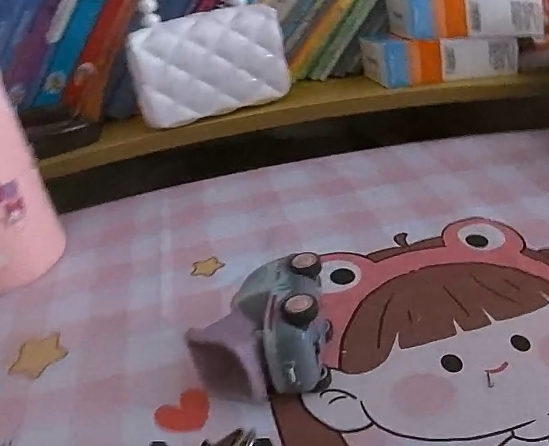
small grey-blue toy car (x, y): (295, 328)
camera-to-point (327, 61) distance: 48 cm.
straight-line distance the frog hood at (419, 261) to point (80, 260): 22 cm.
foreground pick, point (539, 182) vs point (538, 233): Point (538, 233).
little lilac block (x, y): (225, 363)
